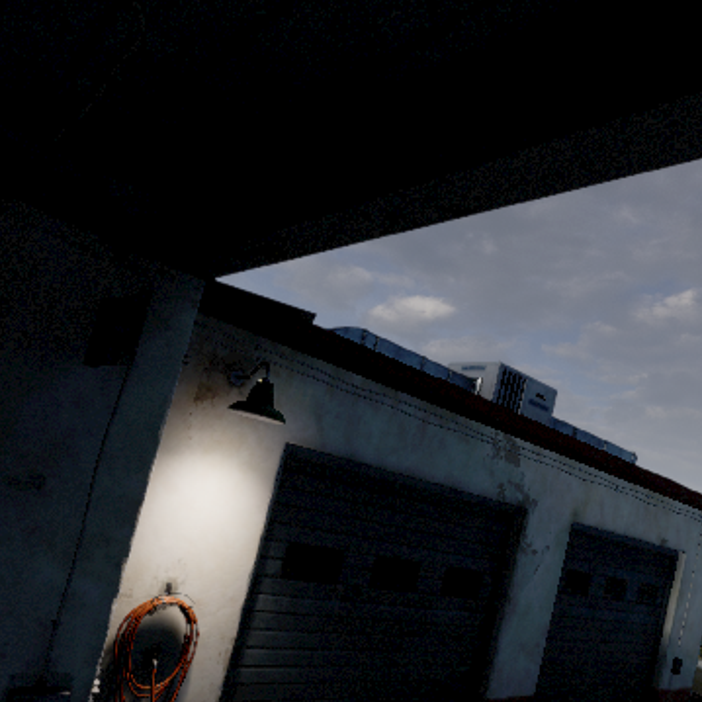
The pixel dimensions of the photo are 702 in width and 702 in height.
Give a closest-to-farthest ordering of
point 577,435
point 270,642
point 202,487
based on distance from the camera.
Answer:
1. point 202,487
2. point 270,642
3. point 577,435

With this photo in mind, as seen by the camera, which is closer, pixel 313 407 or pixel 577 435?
pixel 313 407

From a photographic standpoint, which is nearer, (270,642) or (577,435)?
(270,642)

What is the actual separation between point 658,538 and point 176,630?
7845 mm

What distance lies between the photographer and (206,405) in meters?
5.09

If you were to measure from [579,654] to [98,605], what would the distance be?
7.39 metres

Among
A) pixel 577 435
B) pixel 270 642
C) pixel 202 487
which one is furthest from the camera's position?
pixel 577 435

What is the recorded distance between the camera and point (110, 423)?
12.4 feet

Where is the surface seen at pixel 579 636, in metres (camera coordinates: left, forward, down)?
(-3.36, 8.40, 4.20)

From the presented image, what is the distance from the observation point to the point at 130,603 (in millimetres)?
4659

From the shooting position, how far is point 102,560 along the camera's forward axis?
372 centimetres

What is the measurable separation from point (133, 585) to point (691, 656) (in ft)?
33.6

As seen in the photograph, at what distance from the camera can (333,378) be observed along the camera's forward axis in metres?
5.80

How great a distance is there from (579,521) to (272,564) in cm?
464

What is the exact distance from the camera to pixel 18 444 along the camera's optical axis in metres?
3.51

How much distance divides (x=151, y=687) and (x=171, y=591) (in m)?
0.71

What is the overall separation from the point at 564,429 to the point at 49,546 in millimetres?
8212

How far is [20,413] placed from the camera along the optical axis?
353 cm

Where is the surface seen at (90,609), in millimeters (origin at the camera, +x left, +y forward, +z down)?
(1541, 3659, 1554)

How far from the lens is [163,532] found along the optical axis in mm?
4837

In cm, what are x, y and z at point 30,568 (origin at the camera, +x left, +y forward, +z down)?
(178, 350, 123)

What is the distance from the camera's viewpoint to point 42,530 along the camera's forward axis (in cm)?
354

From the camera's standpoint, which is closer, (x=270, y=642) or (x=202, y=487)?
(x=202, y=487)
